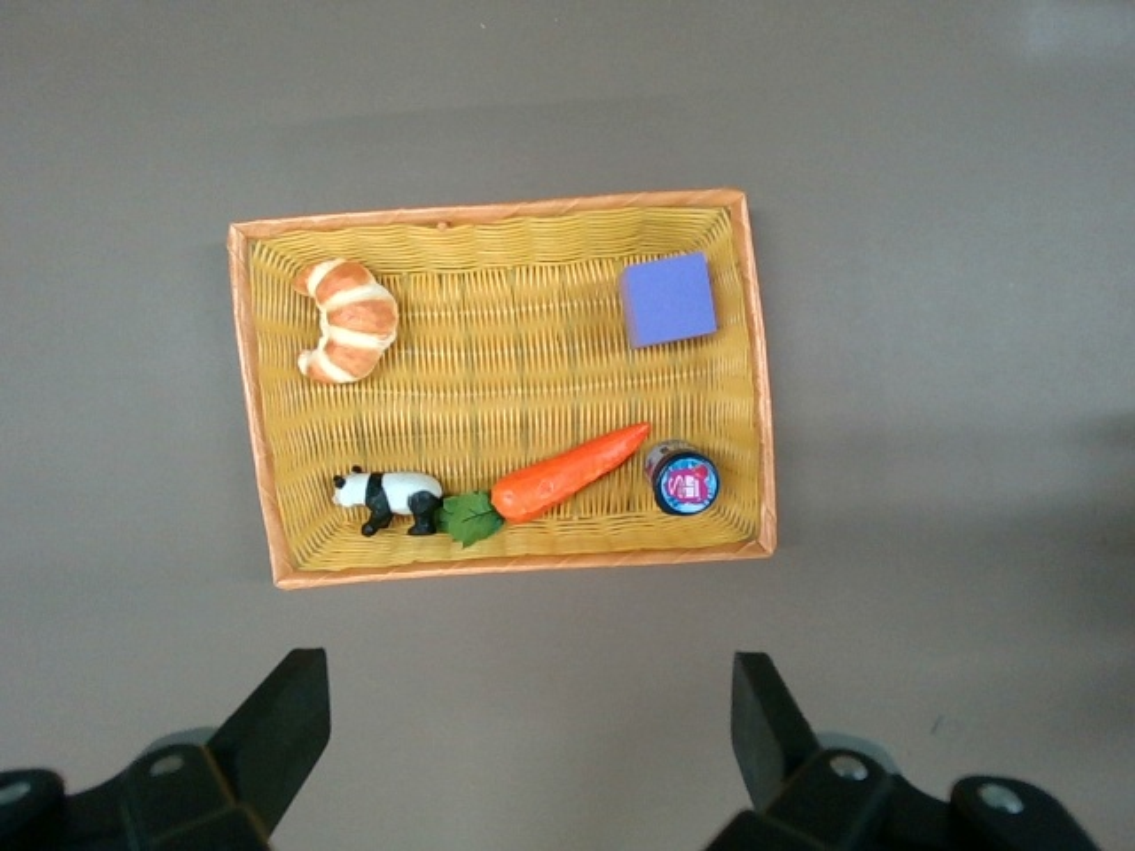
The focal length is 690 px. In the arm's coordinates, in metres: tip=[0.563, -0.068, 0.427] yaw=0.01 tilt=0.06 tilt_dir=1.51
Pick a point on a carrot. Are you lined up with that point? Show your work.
Carrot: at (550, 483)
Going straight down, the gripper lands at: (559, 494)
Gap right in the image: about -0.007 m
Gap up in the image: about 0.010 m
Image right, in the arm's axes = (cos(yaw), sin(yaw)) = (cos(0.01), sin(0.01)) = (1.000, 0.010)
Image up, in the arm's axes = (-sin(yaw), cos(yaw)) = (-0.010, 1.000)
Move = gap right * image right + gap up * image up = -0.007 * (1.000, 0.010) + 0.010 * (-0.010, 1.000) = (-0.007, 0.010) m
Target = tip + move = (0.563, -0.068) + (-0.007, 0.010) = (0.556, -0.058) m
Length of the move = sqrt((-0.007)^2 + 0.010^2) = 0.012 m
Lined up (within 0.02 m)? 0.012 < 0.02, so yes
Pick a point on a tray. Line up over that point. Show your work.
Tray: at (509, 367)
Going straight down, the gripper lands at: (559, 494)
Gap right in the image: about -0.041 m
Gap up in the image: about 0.104 m
Image right, in the arm's axes = (cos(yaw), sin(yaw)) = (cos(0.01), sin(0.01)) = (1.000, 0.010)
Image up, in the arm's axes = (-sin(yaw), cos(yaw)) = (-0.010, 1.000)
Move = gap right * image right + gap up * image up = -0.041 * (1.000, 0.010) + 0.104 * (-0.010, 1.000) = (-0.042, 0.104) m
Target = tip + move = (0.563, -0.068) + (-0.042, 0.104) = (0.521, 0.036) m
Length of the move = sqrt((-0.042)^2 + 0.104^2) = 0.112 m
Lined up already (within 0.02 m)? 0.112 >= 0.02, so no
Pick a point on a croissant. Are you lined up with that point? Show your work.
Croissant: at (357, 305)
Going straight down, the gripper lands at: (559, 494)
Gap right in the image: about -0.153 m
Gap up in the image: about 0.151 m
Image right, in the arm's axes = (cos(yaw), sin(yaw)) = (cos(0.01), sin(0.01)) = (1.000, 0.010)
Image up, in the arm's axes = (-sin(yaw), cos(yaw)) = (-0.010, 1.000)
Move = gap right * image right + gap up * image up = -0.153 * (1.000, 0.010) + 0.151 * (-0.010, 1.000) = (-0.155, 0.149) m
Target = tip + move = (0.563, -0.068) + (-0.155, 0.149) = (0.408, 0.081) m
Length of the move = sqrt((-0.155)^2 + 0.149^2) = 0.215 m
Lined up (within 0.02 m)? 0.215 >= 0.02, so no
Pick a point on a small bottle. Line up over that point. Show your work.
Small bottle: at (683, 477)
Going straight down, the gripper lands at: (559, 494)
Gap right in the image: about 0.092 m
Gap up in the image: about 0.018 m
Image right, in the arm's axes = (cos(yaw), sin(yaw)) = (cos(0.01), sin(0.01)) = (1.000, 0.010)
Image up, in the arm's axes = (-sin(yaw), cos(yaw)) = (-0.010, 1.000)
Move = gap right * image right + gap up * image up = 0.092 * (1.000, 0.010) + 0.018 * (-0.010, 1.000) = (0.092, 0.019) m
Target = tip + move = (0.563, -0.068) + (0.092, 0.019) = (0.655, -0.049) m
Length of the move = sqrt(0.092^2 + 0.019^2) = 0.094 m
Lined up already (within 0.02 m)? 0.094 >= 0.02, so no
